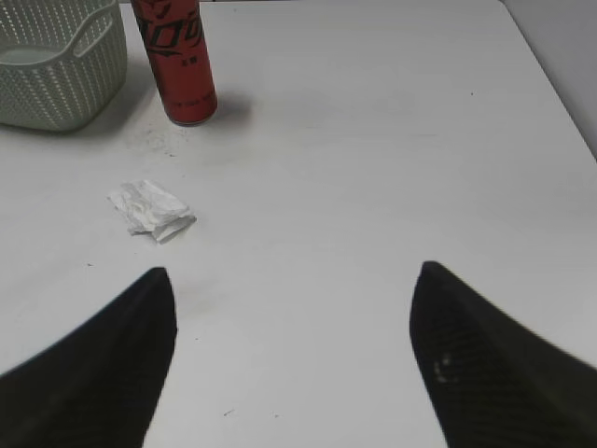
Q1. Are the camera and the red can located at (175, 58) separated by more than 800 mm? Yes or no?
A1. No

Q2. Going by depth from the camera, is the spot at (444, 65) the nearer one relative to the spot at (239, 181)? Yes or no?
A2. No

Q3. Which of the spot at (229, 389) and the spot at (172, 277) is at the front, depth-wise? Use a full sentence.
A3. Looking at the spot at (229, 389) and the spot at (172, 277), the camera sits closer to the spot at (229, 389).

Q4. In this picture, how far from the camera is the spot at (310, 336) in mm? Use a full sentence.
A4. The spot at (310, 336) has a depth from the camera of 320 mm.

Q5. Less than 180 mm from the camera: is that where the spot at (452, 148) is? Yes or no?
A5. No

Q6. Distance, the spot at (239, 181) to the red can located at (175, 58) in mm? Use a full sentence.
A6. The estimated distance from the red can located at (175, 58) to the spot at (239, 181) is 119 mm.

Q7. Depth estimate for the spot at (51, 175), please. Give it in mm. Use a full sentence.
A7. The spot at (51, 175) appears at a camera distance of 420 mm.

Q8. How far does the spot at (452, 148) sit from the spot at (51, 175) in mm? Use a full sentence.
A8. The spot at (51, 175) and the spot at (452, 148) sit about 370 mm from each other.

